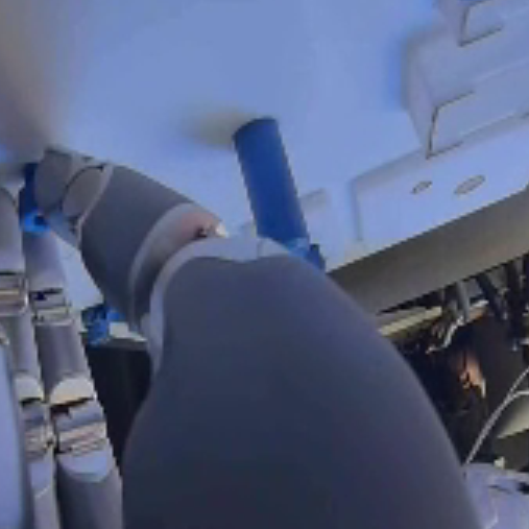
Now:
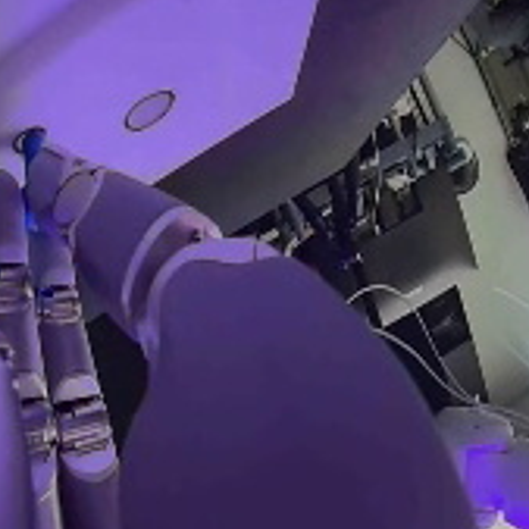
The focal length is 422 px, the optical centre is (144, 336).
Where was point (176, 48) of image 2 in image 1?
[495, 156]
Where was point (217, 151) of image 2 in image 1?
[466, 219]
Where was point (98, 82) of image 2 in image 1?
[461, 165]
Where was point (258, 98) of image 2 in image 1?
[506, 188]
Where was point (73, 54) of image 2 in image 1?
[465, 151]
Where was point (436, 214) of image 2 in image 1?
out of view
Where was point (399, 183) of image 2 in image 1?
out of view
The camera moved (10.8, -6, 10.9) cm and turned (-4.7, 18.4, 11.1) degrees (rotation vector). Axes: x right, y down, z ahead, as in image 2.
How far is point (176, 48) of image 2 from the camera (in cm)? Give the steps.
Same point in image 1: (495, 156)
Lens distortion: too large to triangulate
Depth by eye ≈ 12.7 cm
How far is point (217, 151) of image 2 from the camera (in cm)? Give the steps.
Same point in image 1: (466, 219)
Lens distortion: too large to triangulate
Depth by eye ≈ 26.3 cm
